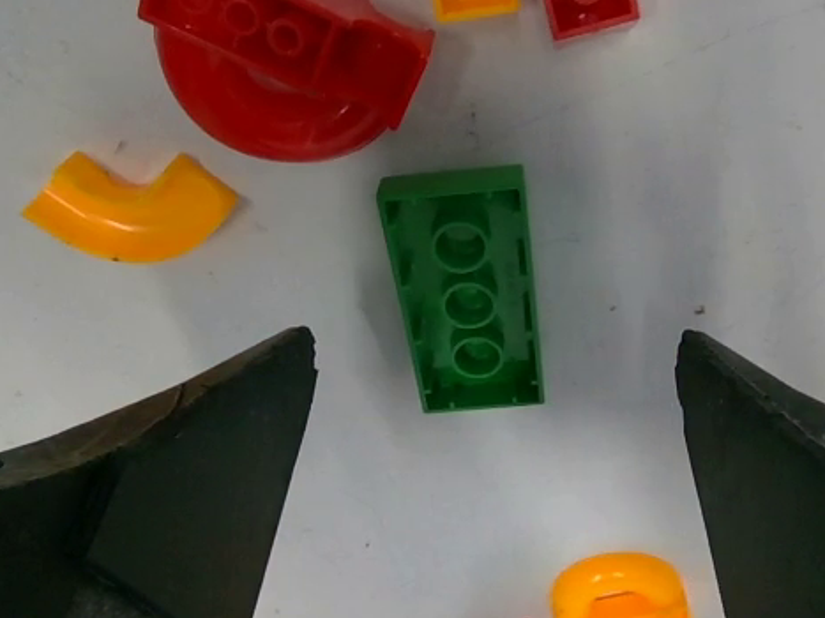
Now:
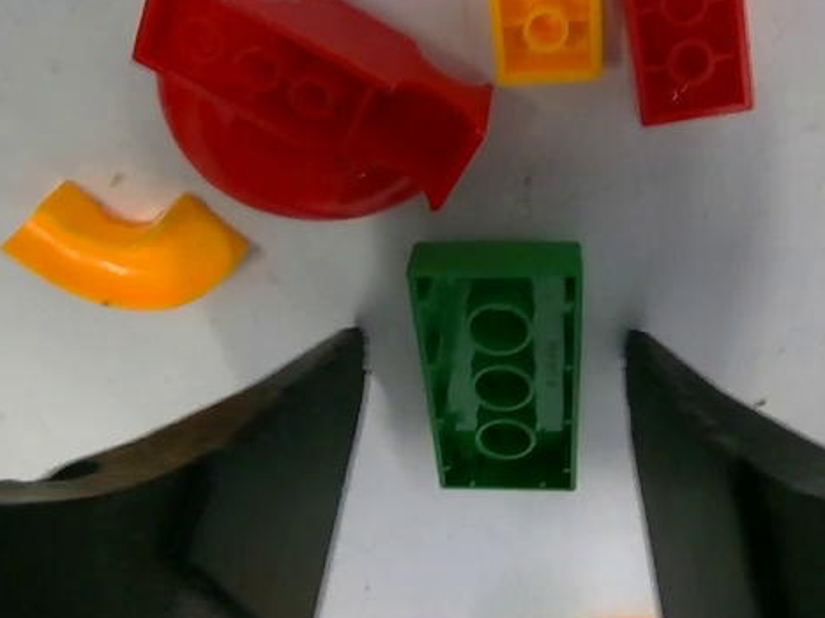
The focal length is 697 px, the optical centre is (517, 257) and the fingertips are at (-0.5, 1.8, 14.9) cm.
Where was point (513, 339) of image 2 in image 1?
[473, 255]
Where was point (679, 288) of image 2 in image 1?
[612, 204]
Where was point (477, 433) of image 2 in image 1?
[452, 354]
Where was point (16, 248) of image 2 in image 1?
[35, 213]
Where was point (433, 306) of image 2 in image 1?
[402, 230]
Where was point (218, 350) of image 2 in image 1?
[214, 302]
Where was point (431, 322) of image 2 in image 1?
[402, 247]
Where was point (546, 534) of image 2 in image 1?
[527, 456]
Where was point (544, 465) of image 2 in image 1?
[513, 379]
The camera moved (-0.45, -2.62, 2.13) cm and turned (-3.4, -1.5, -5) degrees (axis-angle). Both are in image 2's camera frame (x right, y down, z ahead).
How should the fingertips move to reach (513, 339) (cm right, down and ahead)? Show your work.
Match in image 1: (473, 255)
Lens distortion: small
With the camera's turn undone = (473, 255) rotated by (3.4, 1.5, 5) degrees = (493, 211)
Shift in y = 211 - 339 = -128 px
Pixels from centre = 211 - 257 = -46 px
Depth = (focal length × move down - pixels from centre × move ahead) / shift = (697 × (-2.62) - (-46) × 2.13) / (-128) = (-1826.14 - (-97.98)) / (-128) = -1728.16 / (-128) = 13.5 cm
Right of the camera = (x - centre x) × depth / focal length = (513 - 517) × 13.5 / 697 = -0.1 cm
Down from the camera = (y - centre y) × depth / focal length = (339 - 257) × 13.5 / 697 = 1.6 cm
Offset = (right, down, depth) - fingertips = (-0.1, 1.6, 13.5) - (-0.5, 1.8, 14.9) = (0.4, -0.2, -1.4) cm
Is that point where the fingertips would close? maybe
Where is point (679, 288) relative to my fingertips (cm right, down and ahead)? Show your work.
Match in image 1: (612, 204)
Lens distortion: small
With the camera's turn undone = (612, 204) rotated by (3.4, 1.5, 5) degrees = (637, 171)
Shift in y = 171 - 288 = -117 px
Pixels from centre = 171 - 257 = -86 px
Depth = (focal length × move down - pixels from centre × move ahead) / shift = (697 × (-2.62) - (-86) × 2.13) / (-117) = (-1826.14 - (-183.18)) / (-117) = -1642.96 / (-117) = 14.0 cm
Right of the camera = (x - centre x) × depth / focal length = (679 - 517) × 14.0 / 697 = 3.3 cm
Down from the camera = (y - centre y) × depth / focal length = (288 - 257) × 14.0 / 697 = 0.6 cm
Offset = (right, down, depth) - fingertips = (3.3, 0.6, 14.0) - (-0.5, 1.8, 14.9) = (3.8, -1.2, -0.9) cm
Is that point where the fingertips would close? maybe
